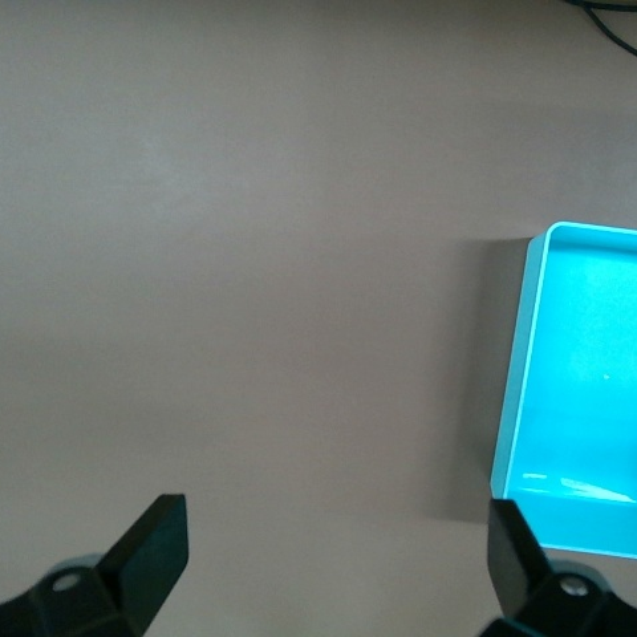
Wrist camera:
Operator: how far till the fingertips are even with the bin at (519,385)
Give it in centimeters.
Robot: 34.4
Operator: For alignment with the bin at (519,385), would you move the gripper left or right?
Robot: right
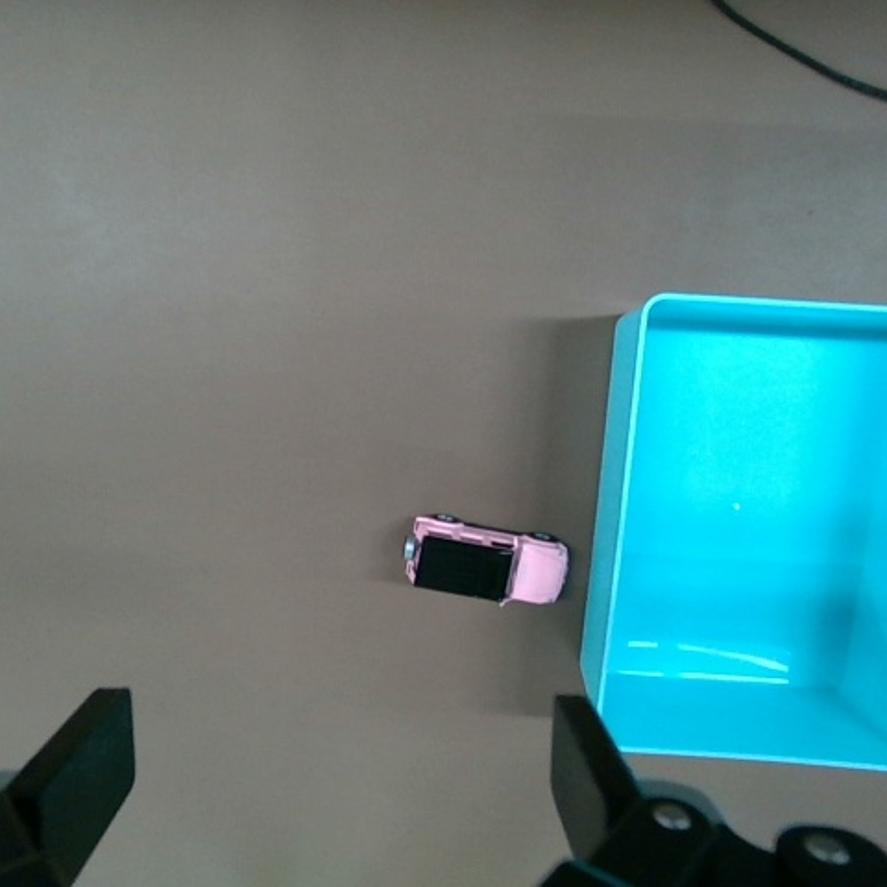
Operator: how far till the fingertips are even with the pink jeep toy at (486,566)
Give it in centimeters.
Robot: 38.5
Operator: For alignment with the pink jeep toy at (486,566), would you move the gripper left or right?
Robot: right
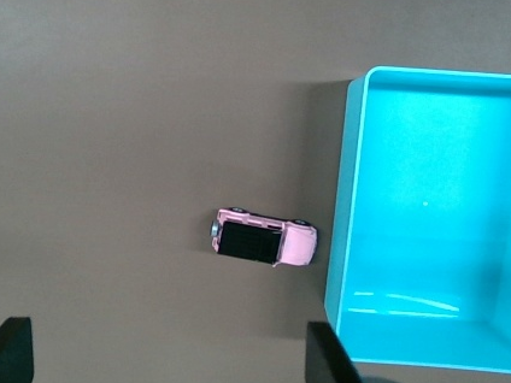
Operator: how far till the fingertips are even with the jeep at (264,239)
Give it in centimeters.
Robot: 39.1
Operator: For alignment with the jeep at (264,239), would you move the gripper left or right?
Robot: right
